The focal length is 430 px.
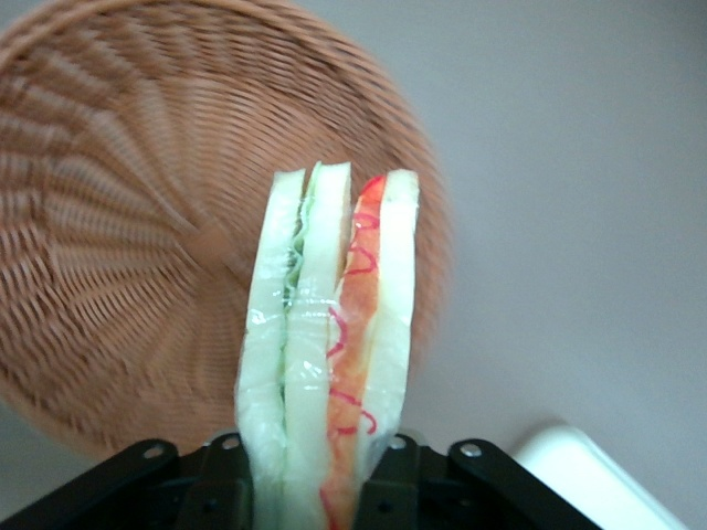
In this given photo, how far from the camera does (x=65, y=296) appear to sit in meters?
0.281

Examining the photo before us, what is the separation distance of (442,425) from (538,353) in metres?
0.096

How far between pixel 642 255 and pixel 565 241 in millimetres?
67

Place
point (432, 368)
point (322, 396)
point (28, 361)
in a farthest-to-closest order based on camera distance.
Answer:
point (432, 368), point (28, 361), point (322, 396)

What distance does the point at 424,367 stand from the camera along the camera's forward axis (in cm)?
33.1

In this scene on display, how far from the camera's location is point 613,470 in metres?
0.367

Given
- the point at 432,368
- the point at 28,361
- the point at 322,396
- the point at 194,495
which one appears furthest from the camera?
the point at 432,368

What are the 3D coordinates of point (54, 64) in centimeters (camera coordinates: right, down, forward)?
(-16.5, -11.3, 23.3)

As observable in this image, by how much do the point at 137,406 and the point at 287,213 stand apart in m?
0.221

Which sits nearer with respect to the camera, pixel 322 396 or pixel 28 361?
pixel 322 396

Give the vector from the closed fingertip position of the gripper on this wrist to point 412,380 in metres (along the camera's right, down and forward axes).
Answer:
(0.055, 0.033, 0.168)

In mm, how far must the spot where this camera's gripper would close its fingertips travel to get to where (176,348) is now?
177

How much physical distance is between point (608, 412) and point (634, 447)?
0.045 meters

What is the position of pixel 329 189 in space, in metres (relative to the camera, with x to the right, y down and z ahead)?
(-0.009, -0.026, 0.139)

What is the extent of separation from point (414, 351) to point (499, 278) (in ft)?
0.344

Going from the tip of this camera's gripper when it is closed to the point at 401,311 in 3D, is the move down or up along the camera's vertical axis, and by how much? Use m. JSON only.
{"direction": "up", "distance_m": 0.040}

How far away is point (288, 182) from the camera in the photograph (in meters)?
0.144

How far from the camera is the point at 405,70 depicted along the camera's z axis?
11.37 inches

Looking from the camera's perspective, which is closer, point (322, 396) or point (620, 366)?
point (322, 396)

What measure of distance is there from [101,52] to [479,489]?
0.281 m

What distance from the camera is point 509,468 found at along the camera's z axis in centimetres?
10.4

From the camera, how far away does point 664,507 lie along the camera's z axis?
381 mm

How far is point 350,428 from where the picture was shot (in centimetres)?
11.1

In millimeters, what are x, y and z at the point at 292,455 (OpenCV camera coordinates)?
(-16, 47, 109)

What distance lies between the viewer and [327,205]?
0.136m

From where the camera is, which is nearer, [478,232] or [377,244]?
[377,244]

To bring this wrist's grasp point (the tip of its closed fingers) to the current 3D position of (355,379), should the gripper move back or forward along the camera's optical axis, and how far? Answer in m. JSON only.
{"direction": "back", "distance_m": 0.048}
